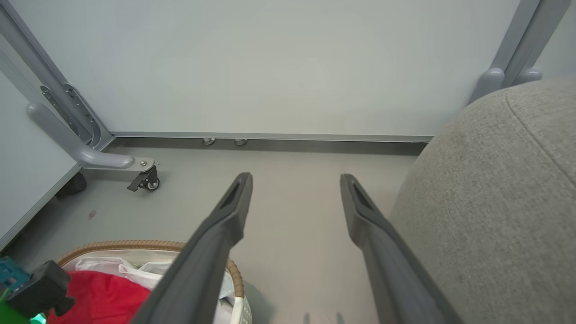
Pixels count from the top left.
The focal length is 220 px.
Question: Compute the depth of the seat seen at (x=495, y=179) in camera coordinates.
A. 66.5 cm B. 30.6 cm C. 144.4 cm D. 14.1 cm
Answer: D. 14.1 cm

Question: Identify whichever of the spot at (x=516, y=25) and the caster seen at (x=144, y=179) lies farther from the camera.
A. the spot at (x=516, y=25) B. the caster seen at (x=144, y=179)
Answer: B. the caster seen at (x=144, y=179)

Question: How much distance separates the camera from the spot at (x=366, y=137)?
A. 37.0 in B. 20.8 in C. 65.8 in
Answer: B. 20.8 in

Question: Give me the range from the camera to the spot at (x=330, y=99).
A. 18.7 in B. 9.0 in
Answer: A. 18.7 in

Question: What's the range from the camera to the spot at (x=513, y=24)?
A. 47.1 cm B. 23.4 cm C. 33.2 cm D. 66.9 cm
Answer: C. 33.2 cm

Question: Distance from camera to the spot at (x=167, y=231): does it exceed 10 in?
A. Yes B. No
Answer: A. Yes

